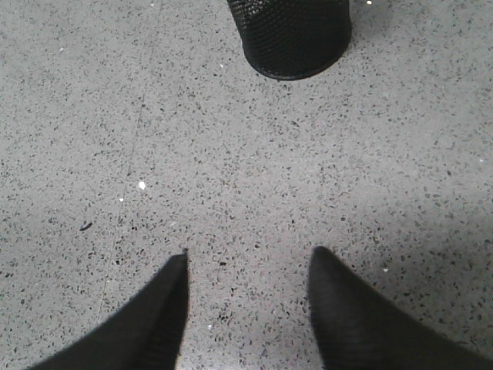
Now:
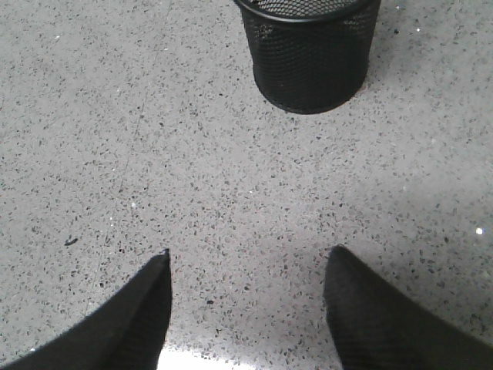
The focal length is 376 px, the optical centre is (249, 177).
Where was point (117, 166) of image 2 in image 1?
[124, 152]
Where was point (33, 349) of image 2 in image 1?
[56, 331]
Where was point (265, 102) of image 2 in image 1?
[257, 75]
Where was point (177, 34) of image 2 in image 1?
[170, 29]
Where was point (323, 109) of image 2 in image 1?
[313, 72]
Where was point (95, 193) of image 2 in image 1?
[105, 180]
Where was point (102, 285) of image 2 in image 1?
[118, 262]
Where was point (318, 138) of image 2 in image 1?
[311, 99]
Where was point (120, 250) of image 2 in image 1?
[133, 227]
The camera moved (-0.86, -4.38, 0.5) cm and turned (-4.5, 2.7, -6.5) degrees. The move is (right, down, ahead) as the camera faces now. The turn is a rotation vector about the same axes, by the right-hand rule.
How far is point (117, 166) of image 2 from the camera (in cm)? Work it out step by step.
In image 1: (124, 152)
Lens distortion: small
Corrected for the turn = (124, 152) rotated by (4.5, -2.7, 6.5) degrees = (108, 106)
Disparity in y = 106 - 166 = -60 px
Pixels from centre = 106 - 177 = -71 px
Depth = (focal length × move down - pixels from centre × move ahead) / disparity = (376 × (-4.38) - (-71) × 0.5) / (-60) = (-1646.88 - (-35.5)) / (-60) = -1611.38 / (-60) = 26.9 cm
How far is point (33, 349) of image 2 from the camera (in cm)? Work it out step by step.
In image 1: (56, 331)
Lens distortion: small
Corrected for the turn = (56, 331) rotated by (4.5, -2.7, 6.5) degrees = (24, 278)
Disparity in y = 278 - 349 = -71 px
Pixels from centre = 278 - 177 = 101 px
Depth = (focal length × move down - pixels from centre × move ahead) / disparity = (376 × (-4.38) - 101 × 0.5) / (-71) = (-1646.88 - 50.5) / (-71) = -1697.38 / (-71) = 23.9 cm
